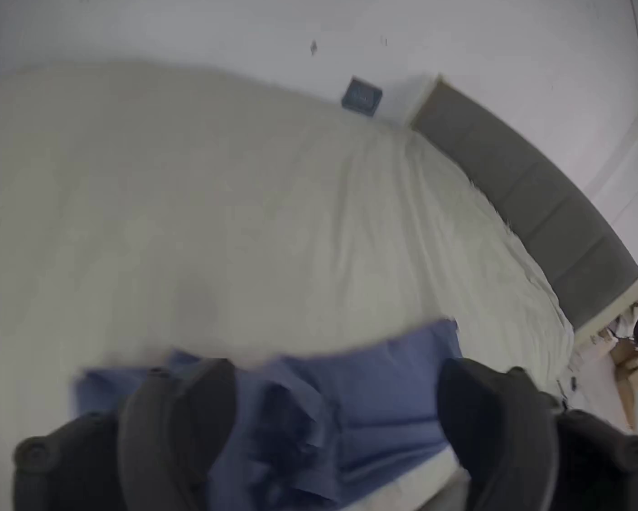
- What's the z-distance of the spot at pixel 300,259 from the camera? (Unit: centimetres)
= 32.8
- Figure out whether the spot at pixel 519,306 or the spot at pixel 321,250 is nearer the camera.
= spot at pixel 321,250
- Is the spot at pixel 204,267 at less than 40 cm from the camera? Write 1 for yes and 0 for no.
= 1
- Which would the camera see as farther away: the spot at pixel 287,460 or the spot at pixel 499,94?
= spot at pixel 499,94
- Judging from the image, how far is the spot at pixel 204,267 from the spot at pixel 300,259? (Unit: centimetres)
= 11.9
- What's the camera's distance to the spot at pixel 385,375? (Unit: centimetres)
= 25.9
